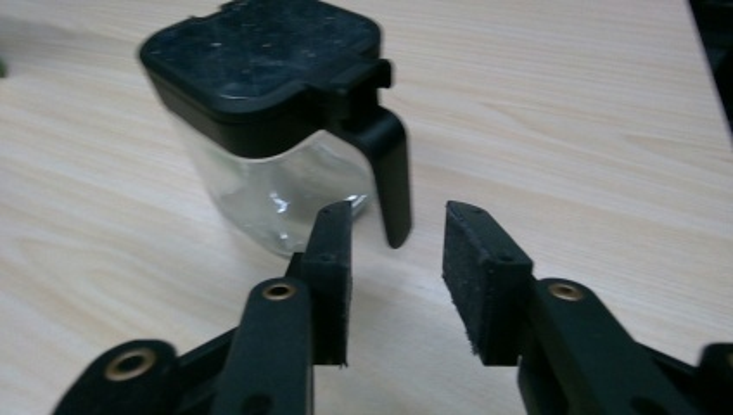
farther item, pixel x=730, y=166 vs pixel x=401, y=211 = Pixel x=730, y=166
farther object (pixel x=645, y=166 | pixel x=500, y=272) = Pixel x=645, y=166
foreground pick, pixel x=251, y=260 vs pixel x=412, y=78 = Pixel x=251, y=260
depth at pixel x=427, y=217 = 19 centimeters
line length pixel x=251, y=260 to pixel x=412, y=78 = 18 centimeters
